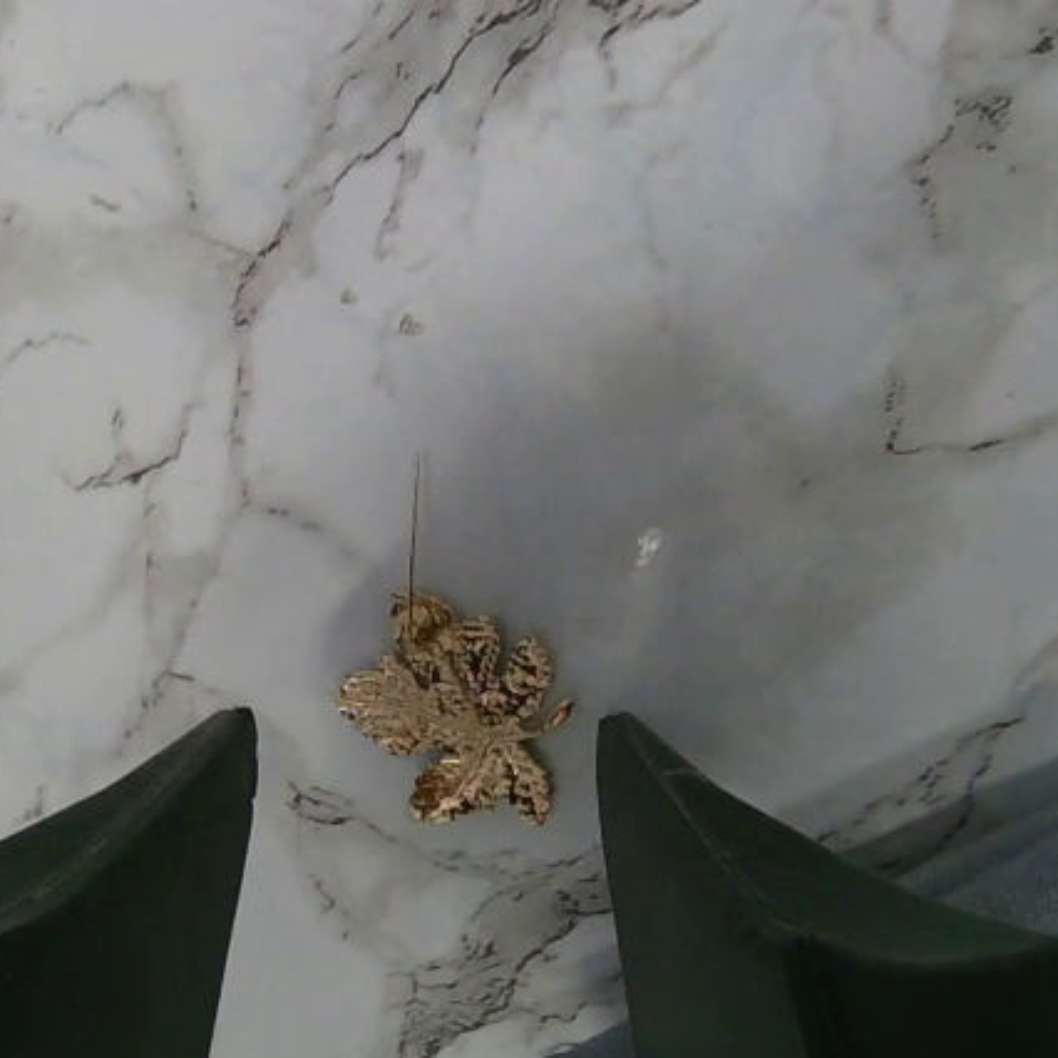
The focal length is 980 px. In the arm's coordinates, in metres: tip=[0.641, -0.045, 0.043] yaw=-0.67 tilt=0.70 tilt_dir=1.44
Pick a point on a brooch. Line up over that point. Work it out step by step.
Brooch: at (460, 709)
Going straight down, the gripper lands at: (458, 700)
Offset right in the image ≈ 0.000 m
Offset up in the image ≈ -0.001 m
Image right, in the arm's axes = (cos(yaw), sin(yaw)) = (cos(-0.67), sin(-0.67)) = (0.784, -0.621)
Image up, in the arm's axes = (-sin(yaw), cos(yaw)) = (0.621, 0.784)
Move = offset right × image right + offset up × image up = 0.000 × (0.784, -0.621) + (-0.001) × (0.621, 0.784) = (-0.001, -0.001) m
New position = tip + move = (0.641, -0.045) + (-0.001, -0.001) = (0.640, -0.046) m
Distance to move = √((-0.001)² + (-0.001)²) = 0.001 m
Lined up to begin with (within 0.02 m)? 0.001 < 0.02, so yes
